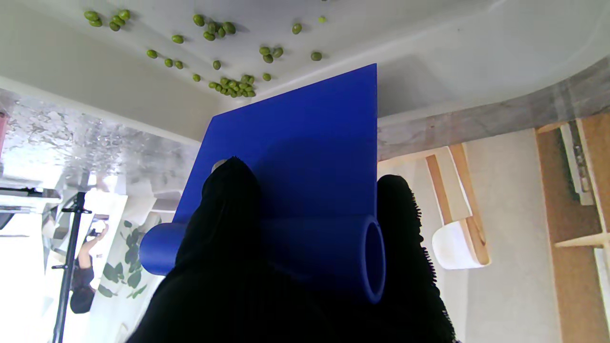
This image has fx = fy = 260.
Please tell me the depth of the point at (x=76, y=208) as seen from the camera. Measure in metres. I'd estimate 1.023 m.
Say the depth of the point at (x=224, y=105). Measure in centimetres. It's about 20.5 cm away.
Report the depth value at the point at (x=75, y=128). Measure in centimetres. It's roughly 29.3 cm from the lens.
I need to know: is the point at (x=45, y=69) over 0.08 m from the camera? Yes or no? Yes.
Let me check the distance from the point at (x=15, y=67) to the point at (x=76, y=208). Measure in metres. It's about 1.187 m.
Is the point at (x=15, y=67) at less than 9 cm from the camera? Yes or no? No.
